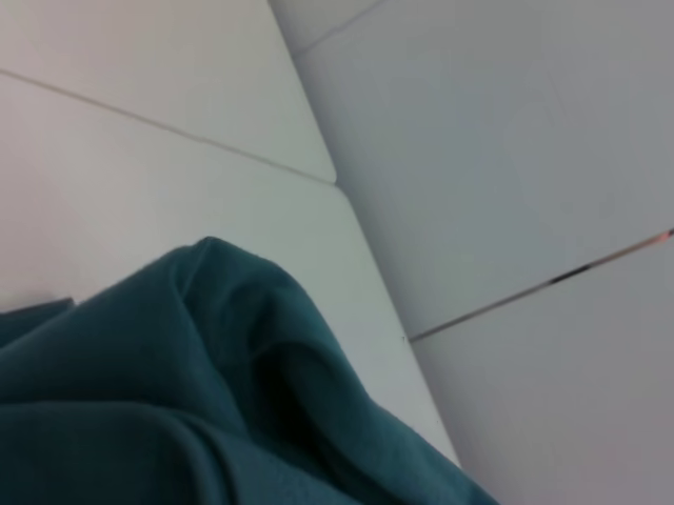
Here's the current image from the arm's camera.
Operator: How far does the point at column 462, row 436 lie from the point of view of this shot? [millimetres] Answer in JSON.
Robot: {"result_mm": 716}
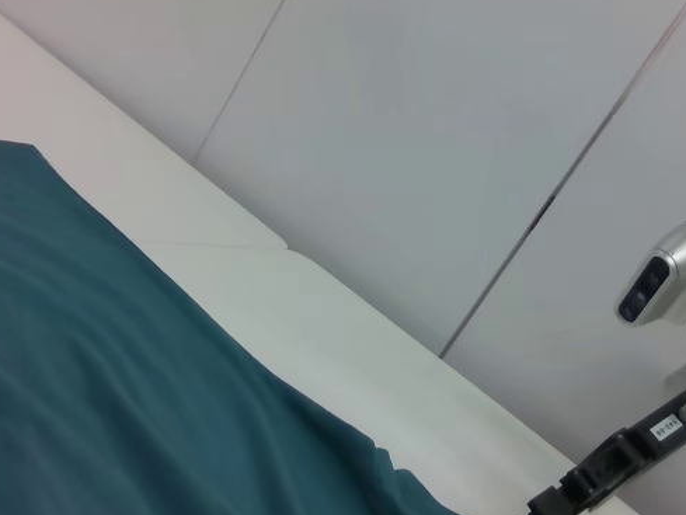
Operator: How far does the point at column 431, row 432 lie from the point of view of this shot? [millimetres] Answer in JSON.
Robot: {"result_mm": 687}
